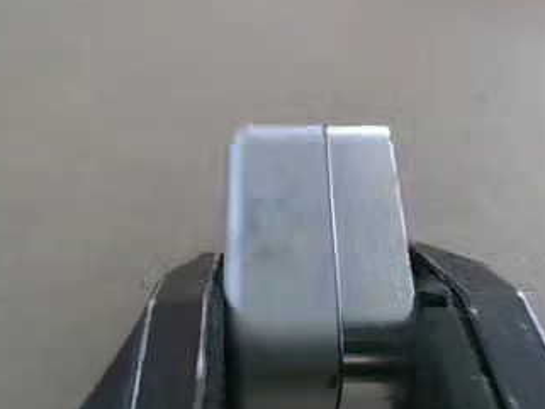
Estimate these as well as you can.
Question: For the spot at 224,33 and the spot at 77,190, which is farther from the camera?
A) the spot at 224,33
B) the spot at 77,190
Answer: A) the spot at 224,33

Question: Does the spot at 12,179 fall at a range of less than 26 centimeters from the camera?
A) Yes
B) No
Answer: A) Yes

Question: The spot at 126,204 is less than 10 centimeters from camera, true?
A) Yes
B) No
Answer: B) No

Question: What distance is the spot at 129,357 from the camera at?
A) 6.9 centimeters
B) 3.8 centimeters
C) 2.1 centimeters
Answer: A) 6.9 centimeters

